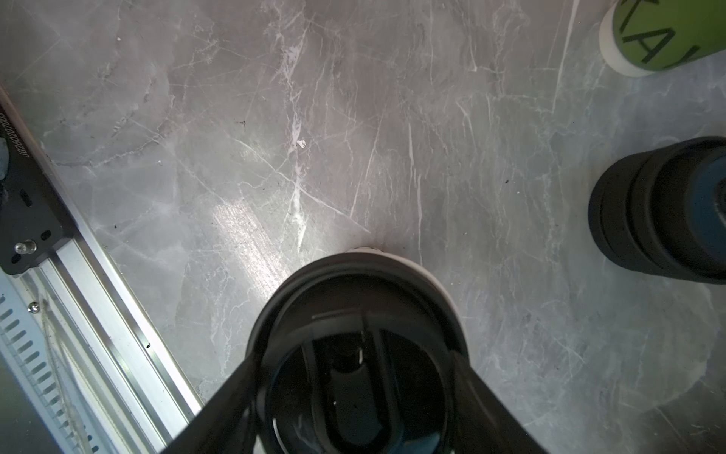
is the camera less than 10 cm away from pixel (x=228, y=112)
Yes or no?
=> No
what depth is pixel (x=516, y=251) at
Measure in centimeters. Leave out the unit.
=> 21
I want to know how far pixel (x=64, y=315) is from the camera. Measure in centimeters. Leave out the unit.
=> 23
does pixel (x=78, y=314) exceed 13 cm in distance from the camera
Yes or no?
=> Yes
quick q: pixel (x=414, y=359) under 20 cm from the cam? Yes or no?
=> Yes
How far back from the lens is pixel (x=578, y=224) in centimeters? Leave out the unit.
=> 21
